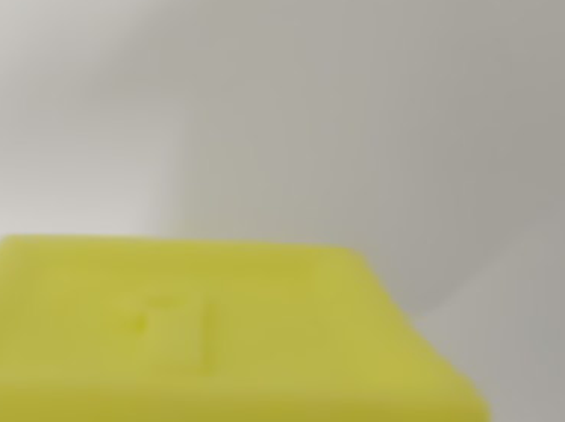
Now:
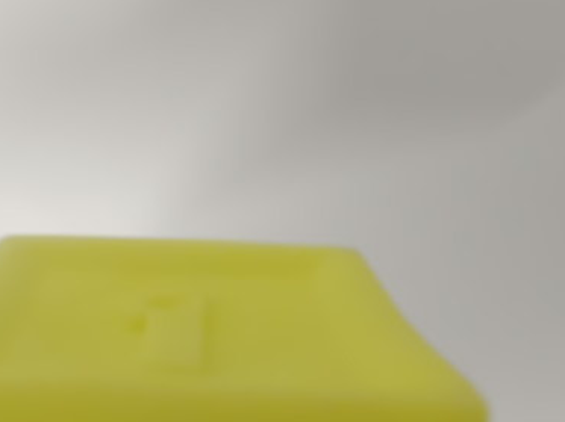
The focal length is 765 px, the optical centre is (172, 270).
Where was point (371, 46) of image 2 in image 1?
[454, 47]
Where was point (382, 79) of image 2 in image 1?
[468, 95]
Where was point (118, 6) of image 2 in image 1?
out of view
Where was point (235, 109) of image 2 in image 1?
[257, 138]
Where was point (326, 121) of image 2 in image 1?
[386, 155]
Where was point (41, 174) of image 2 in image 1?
out of view
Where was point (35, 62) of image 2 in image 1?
out of view
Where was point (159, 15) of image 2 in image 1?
[149, 4]
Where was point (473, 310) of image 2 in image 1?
out of view
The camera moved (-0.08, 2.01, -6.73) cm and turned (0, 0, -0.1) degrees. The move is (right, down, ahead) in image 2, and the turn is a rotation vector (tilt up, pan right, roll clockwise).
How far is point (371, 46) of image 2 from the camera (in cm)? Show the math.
In image 1: (454, 47)
Lens distortion: small
Corrected for the turn = (454, 47) rotated by (0, 0, 0.1) degrees = (454, 47)
Disparity in x = 454 - 371 = 83 px
Pixels from centre = 454 - 172 = 282 px
Depth = (focal length · move right - pixels from centre · move ahead) / disparity = (765 · (-0.08) - 282 · (-6.73)) / 83 = (-61.2 - (-1897.86)) / 83 = 1836.66 / 83 = 22.1 cm
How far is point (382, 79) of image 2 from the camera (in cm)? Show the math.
In image 1: (468, 95)
Lens distortion: small
Corrected for the turn = (468, 95) rotated by (0, 0, 0.1) degrees = (468, 96)
Disparity in x = 468 - 382 = 86 px
Pixels from centre = 468 - 172 = 296 px
Depth = (focal length · move right - pixels from centre · move ahead) / disparity = (765 · (-0.08) - 296 · (-6.73)) / 86 = (-61.2 - (-1992.08)) / 86 = 1930.88 / 86 = 22.5 cm
